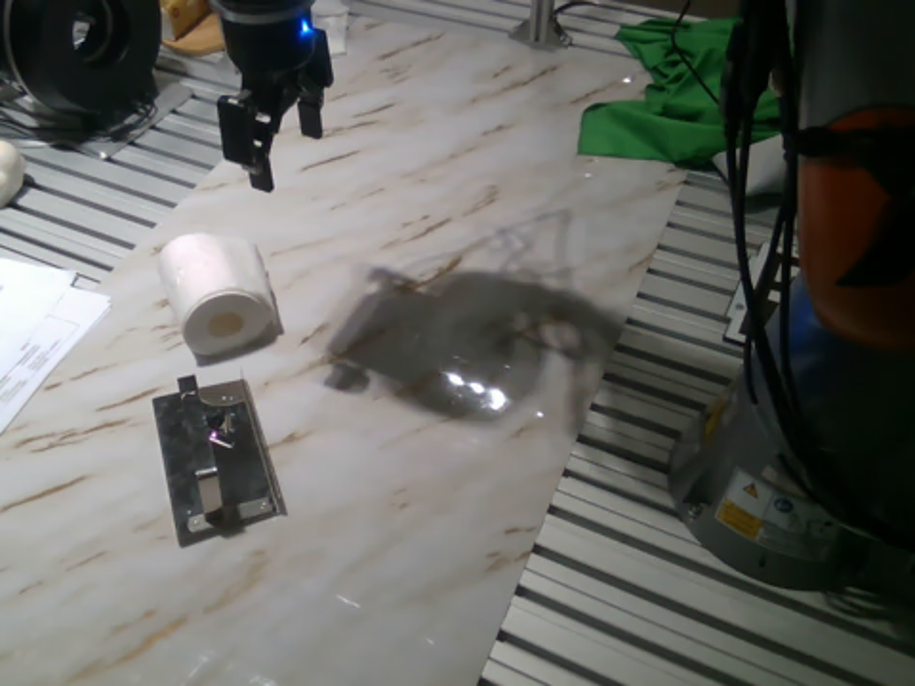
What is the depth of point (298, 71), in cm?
77.9
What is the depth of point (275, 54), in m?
0.725
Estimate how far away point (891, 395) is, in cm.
65.8
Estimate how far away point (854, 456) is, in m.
0.675
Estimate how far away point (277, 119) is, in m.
0.772
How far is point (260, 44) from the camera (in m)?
0.717
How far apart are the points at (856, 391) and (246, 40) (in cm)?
55.2
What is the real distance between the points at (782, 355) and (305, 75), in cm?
47.1
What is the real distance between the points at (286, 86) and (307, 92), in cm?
5.0
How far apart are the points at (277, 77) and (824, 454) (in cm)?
54.6
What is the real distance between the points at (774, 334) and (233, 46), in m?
0.499
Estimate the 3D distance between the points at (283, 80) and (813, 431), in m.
0.525
